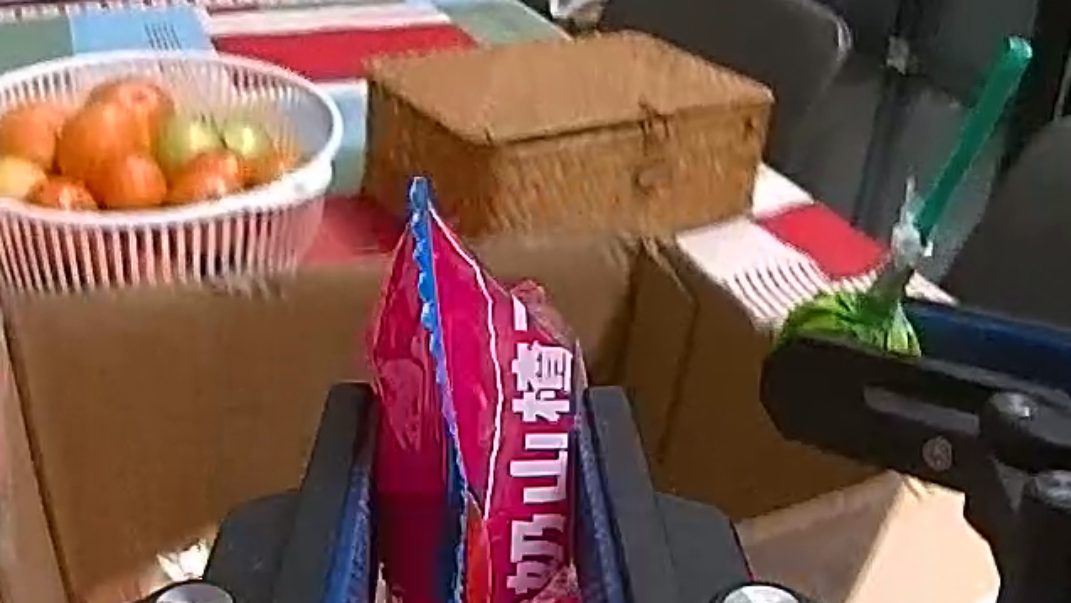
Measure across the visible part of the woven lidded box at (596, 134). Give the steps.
Actual size ≈ 28.0 cm
Opposite edges: (367, 148), (769, 125)
Apparent size = √((769 - 367)² + (148 - 125)²) = 403 px
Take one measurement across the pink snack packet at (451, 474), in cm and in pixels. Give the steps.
Actual size ≈ 2.1 cm
Opposite edges: (373, 478), (573, 469)
Apparent size = √((573 - 373)² + (478 - 469)²) = 200 px
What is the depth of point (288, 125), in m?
0.697
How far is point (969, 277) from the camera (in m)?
0.721
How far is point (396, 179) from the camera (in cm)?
67.7
